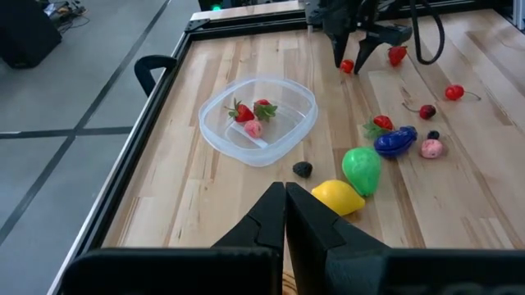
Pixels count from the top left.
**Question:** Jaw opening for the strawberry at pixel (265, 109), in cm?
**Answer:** Around 4 centimetres

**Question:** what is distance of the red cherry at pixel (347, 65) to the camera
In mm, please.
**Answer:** Around 530 millimetres

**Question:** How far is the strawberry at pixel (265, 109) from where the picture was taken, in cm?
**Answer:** Around 48 centimetres

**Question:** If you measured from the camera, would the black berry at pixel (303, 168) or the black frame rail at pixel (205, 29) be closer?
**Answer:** The black berry

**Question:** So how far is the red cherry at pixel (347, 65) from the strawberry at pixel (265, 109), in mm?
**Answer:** Around 198 millimetres

